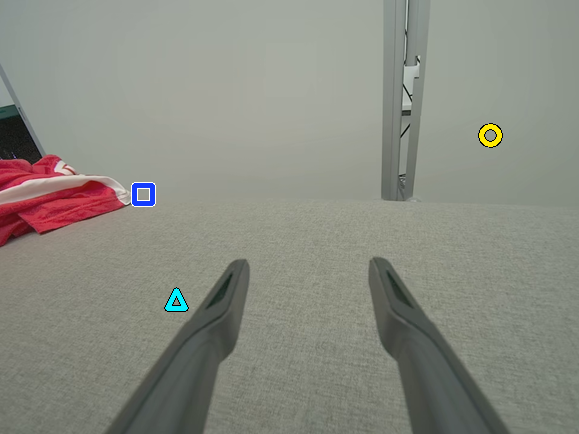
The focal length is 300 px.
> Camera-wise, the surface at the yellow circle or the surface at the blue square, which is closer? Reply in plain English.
The surface at the yellow circle is in front.
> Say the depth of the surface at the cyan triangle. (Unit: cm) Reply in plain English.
Around 21.8 centimetres.
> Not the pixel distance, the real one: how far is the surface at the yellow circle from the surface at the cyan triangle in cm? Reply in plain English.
55.1 centimetres
